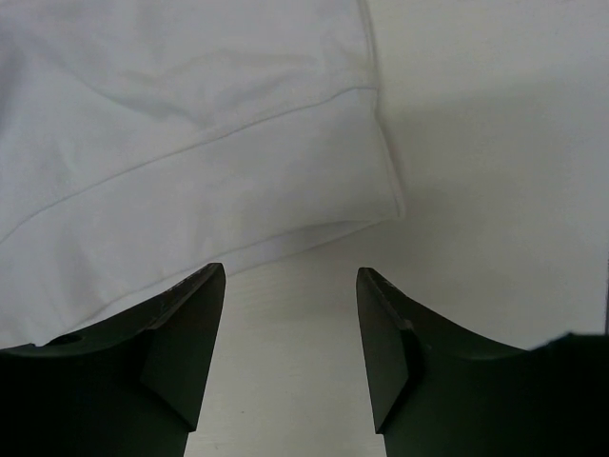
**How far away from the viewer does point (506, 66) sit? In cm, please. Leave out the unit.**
16.8

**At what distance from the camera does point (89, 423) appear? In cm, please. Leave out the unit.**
6.1

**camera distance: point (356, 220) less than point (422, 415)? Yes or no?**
No.

